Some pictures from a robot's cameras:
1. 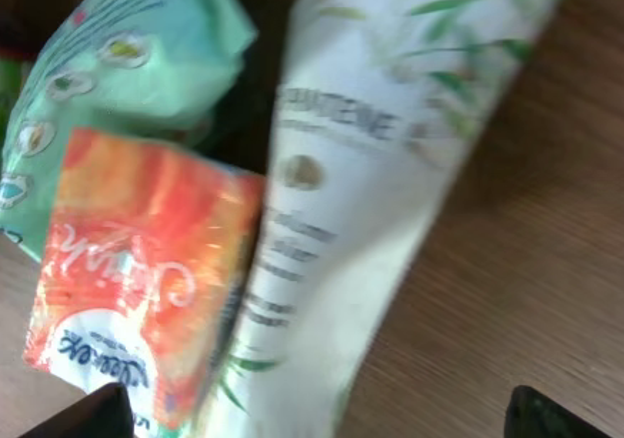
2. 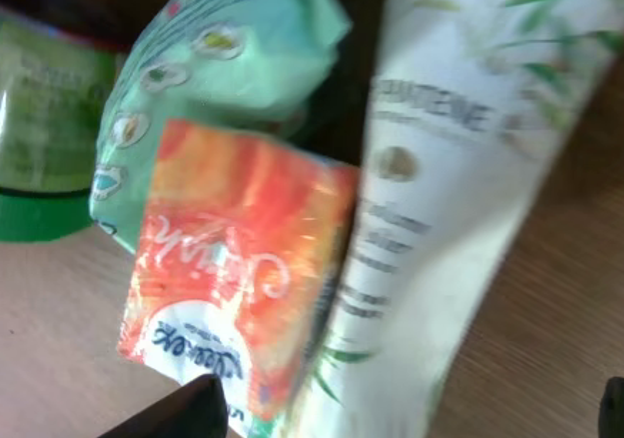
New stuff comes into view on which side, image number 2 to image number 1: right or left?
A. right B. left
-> A
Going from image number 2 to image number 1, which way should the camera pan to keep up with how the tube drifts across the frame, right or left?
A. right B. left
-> B
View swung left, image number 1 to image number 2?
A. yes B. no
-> A
